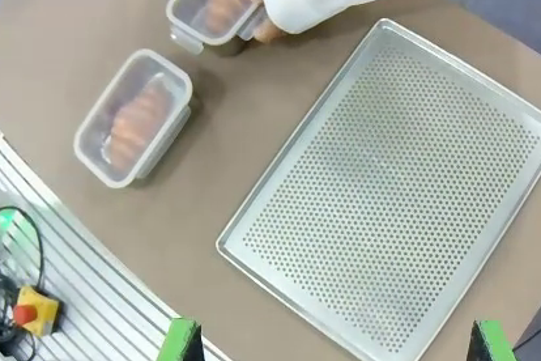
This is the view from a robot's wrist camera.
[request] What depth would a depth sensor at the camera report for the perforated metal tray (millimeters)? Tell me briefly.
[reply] Somewhere near 617 mm.
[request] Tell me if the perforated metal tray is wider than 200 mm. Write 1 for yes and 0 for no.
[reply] 1
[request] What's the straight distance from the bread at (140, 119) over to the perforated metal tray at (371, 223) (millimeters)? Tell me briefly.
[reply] Approximately 370 mm.
